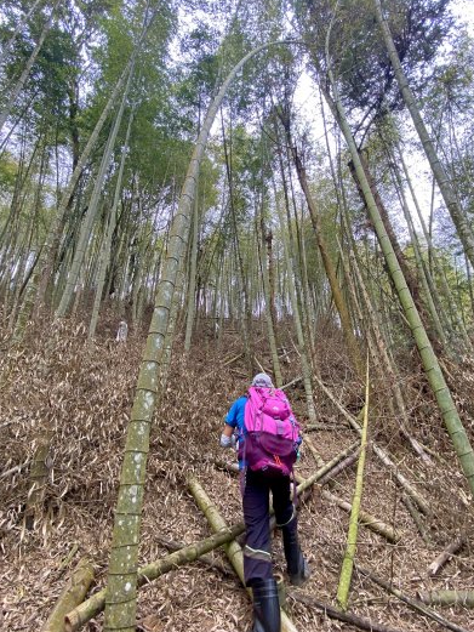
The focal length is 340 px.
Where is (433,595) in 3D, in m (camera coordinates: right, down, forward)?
(1.21, 1.72, 2.14)

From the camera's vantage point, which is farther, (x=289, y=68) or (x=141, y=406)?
(x=289, y=68)

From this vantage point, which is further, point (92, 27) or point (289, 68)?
point (92, 27)

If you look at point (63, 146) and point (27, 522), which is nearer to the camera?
point (27, 522)

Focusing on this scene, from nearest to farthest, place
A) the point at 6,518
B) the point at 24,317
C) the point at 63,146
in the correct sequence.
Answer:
the point at 6,518, the point at 24,317, the point at 63,146

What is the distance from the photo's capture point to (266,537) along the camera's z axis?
6.73 ft

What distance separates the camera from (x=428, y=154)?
2.66 m

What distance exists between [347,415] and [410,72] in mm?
4958

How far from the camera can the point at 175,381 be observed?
4.00 m

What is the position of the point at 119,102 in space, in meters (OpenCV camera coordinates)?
(-2.26, -4.11, 6.54)

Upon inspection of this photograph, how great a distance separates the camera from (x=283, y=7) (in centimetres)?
512

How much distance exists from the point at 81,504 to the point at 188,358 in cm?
281

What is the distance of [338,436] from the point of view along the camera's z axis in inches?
177

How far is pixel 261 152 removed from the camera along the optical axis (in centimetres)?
671

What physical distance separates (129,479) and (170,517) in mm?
1479

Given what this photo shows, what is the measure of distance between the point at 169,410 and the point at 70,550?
1.42 metres

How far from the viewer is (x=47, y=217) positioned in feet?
39.3

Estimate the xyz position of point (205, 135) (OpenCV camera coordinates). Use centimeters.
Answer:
(-19, -111, 208)

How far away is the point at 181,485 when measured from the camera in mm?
3071

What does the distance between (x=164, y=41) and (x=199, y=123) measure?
1375 mm

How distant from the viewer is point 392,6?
13.9ft

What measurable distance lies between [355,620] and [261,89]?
7015mm

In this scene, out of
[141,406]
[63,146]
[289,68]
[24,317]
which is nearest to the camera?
[141,406]
